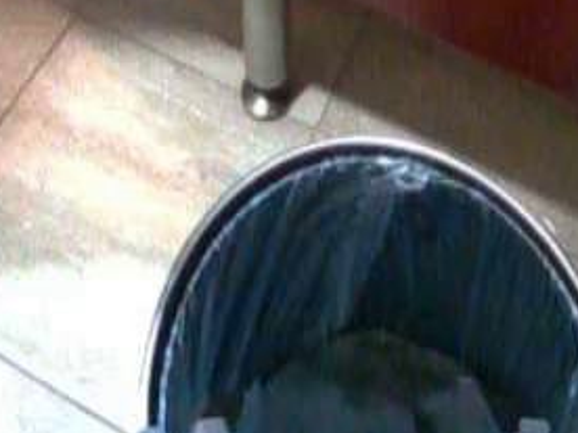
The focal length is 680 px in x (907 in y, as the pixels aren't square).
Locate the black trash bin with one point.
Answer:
(373, 277)

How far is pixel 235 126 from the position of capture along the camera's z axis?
72.8 cm

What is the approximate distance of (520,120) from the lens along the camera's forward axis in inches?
29.10

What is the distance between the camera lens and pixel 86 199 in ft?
2.255

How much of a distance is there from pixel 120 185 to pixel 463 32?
0.362 meters

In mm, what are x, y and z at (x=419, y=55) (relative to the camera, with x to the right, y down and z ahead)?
(150, -139, 774)

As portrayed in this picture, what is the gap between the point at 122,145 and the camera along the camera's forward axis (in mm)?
716

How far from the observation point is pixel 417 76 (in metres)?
0.763

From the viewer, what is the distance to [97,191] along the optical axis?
0.691 metres

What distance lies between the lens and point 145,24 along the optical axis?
0.787 metres

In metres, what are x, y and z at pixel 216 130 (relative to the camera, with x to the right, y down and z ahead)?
(-0.076, -0.068, 0.726)

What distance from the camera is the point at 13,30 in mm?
777

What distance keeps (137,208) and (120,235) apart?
27 millimetres

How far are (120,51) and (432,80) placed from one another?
35.0 cm

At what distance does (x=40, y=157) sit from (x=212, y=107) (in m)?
0.178
